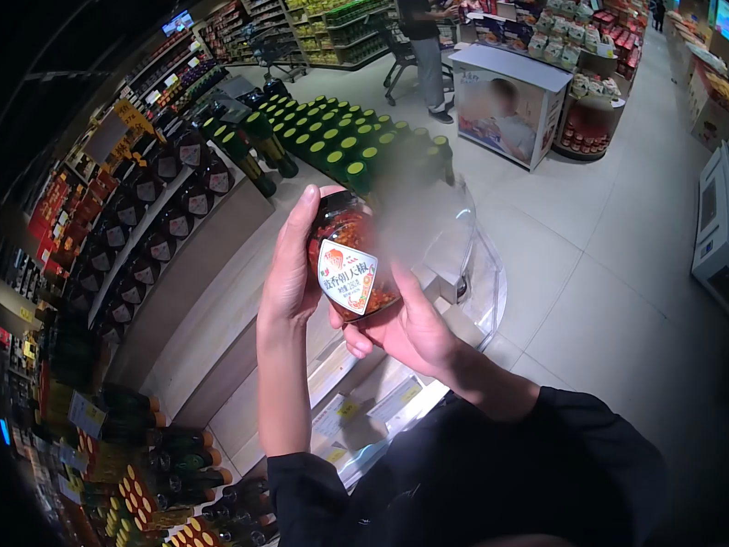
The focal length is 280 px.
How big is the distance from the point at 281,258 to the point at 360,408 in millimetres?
658

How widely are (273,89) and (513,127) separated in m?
1.648

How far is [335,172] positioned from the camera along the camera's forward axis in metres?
0.674

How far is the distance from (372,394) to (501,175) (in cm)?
209.8

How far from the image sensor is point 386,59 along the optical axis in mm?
3308

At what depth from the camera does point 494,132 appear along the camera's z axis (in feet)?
6.140

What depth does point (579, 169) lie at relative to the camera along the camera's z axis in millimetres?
1904

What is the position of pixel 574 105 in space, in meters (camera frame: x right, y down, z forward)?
(1.564, -1.307, 1.428)

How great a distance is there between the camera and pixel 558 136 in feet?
5.957

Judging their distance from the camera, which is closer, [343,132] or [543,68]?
[343,132]

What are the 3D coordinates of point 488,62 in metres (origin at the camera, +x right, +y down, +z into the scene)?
(0.789, -1.445, 1.386)

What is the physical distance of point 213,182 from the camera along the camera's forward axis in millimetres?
561

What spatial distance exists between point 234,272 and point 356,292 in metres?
0.551

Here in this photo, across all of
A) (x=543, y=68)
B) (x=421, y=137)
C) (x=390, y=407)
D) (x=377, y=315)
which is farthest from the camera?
(x=543, y=68)

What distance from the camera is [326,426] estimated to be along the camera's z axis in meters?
0.707

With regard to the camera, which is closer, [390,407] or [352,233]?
[352,233]

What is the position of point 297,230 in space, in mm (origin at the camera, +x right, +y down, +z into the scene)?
(-52, -33, 214)

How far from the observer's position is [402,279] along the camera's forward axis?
23.8cm

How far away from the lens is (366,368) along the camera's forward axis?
2.516ft

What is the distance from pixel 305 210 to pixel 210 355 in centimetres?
58.9

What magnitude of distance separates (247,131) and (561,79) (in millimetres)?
1916

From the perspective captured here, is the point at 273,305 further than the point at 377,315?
No

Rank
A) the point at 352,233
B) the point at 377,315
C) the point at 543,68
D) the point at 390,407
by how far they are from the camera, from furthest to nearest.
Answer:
1. the point at 543,68
2. the point at 390,407
3. the point at 377,315
4. the point at 352,233
